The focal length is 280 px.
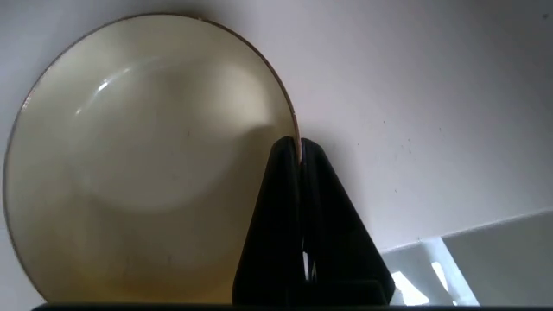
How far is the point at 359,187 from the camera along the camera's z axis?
0.289m

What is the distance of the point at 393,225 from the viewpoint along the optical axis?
0.280m

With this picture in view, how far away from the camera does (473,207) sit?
0.855 ft
